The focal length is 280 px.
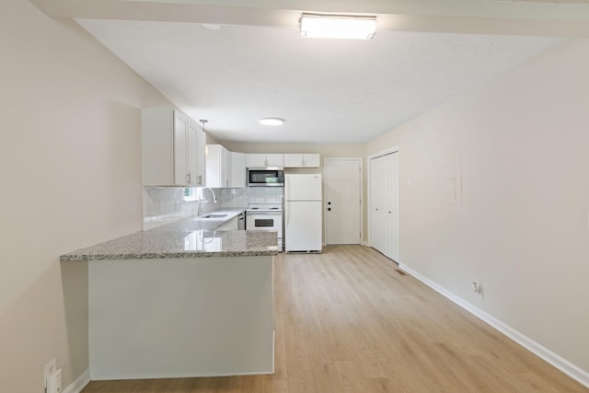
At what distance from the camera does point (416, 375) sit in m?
1.98

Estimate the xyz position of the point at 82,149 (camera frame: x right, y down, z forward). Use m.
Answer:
(-1.37, -0.30, 1.81)

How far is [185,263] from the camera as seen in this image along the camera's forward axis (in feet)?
6.55

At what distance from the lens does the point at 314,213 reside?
5660mm

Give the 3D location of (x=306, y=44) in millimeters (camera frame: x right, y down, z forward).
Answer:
(91, -1108, 2047)

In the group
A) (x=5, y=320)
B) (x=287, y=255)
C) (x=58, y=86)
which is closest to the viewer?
(x=5, y=320)

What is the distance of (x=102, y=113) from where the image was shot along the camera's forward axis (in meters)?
2.02

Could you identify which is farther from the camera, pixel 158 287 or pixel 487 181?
pixel 487 181

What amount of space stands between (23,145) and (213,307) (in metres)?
1.44

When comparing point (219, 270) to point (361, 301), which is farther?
point (361, 301)

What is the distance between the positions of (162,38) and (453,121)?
10.0ft

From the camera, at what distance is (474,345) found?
2.33m

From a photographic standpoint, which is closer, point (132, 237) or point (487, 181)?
point (132, 237)

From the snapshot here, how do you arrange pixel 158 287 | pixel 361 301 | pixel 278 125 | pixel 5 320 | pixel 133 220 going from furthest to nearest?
1. pixel 278 125
2. pixel 361 301
3. pixel 133 220
4. pixel 158 287
5. pixel 5 320

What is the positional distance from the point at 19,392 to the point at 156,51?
2.22 metres

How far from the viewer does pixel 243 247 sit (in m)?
1.87

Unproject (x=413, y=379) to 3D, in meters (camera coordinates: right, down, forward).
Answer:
(0.82, 1.26, 1.93)

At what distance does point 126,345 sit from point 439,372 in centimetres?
223

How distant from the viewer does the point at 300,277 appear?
4.12m

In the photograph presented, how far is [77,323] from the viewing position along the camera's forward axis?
1822 millimetres

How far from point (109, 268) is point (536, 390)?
9.66ft

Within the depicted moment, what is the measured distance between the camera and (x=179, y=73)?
252 cm

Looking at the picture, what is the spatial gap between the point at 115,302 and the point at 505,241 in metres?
3.20
